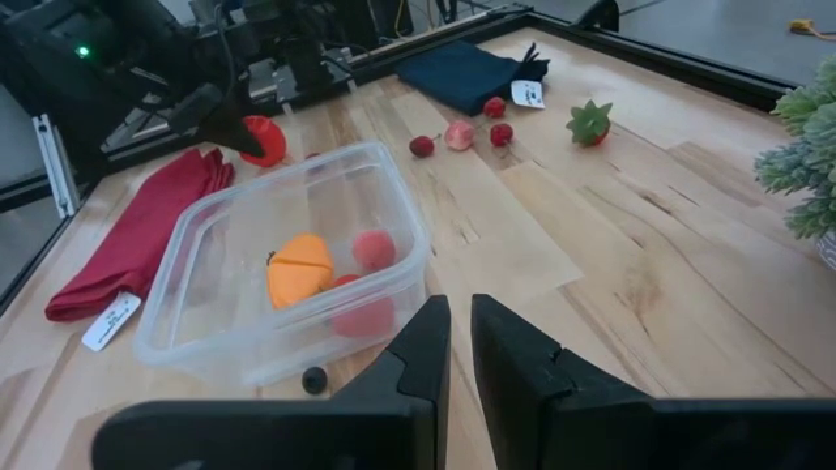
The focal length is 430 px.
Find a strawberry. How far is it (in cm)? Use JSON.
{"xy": [588, 124], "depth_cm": 37.1}
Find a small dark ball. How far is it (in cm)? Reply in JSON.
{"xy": [315, 377], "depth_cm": 25.4}
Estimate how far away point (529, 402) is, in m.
0.068
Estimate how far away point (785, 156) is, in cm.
20.9
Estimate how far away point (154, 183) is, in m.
0.529
